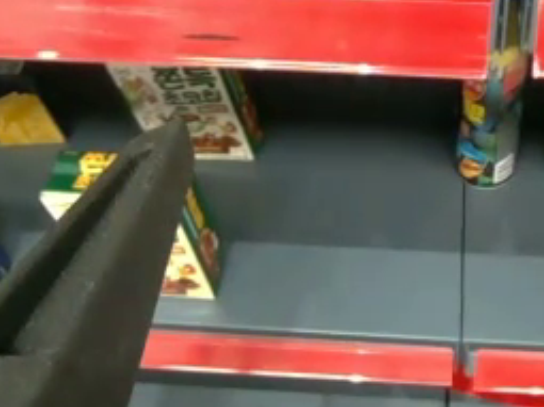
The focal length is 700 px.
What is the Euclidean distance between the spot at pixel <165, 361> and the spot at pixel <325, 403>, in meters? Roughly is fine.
Roughly 0.35 m
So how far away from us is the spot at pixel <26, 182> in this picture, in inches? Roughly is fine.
Roughly 31 in
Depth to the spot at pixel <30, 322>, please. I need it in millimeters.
Roughly 91 mm
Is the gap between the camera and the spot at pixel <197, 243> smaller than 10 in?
No
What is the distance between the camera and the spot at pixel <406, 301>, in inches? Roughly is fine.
Roughly 25 in
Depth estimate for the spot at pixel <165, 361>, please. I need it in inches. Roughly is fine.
Roughly 27 in
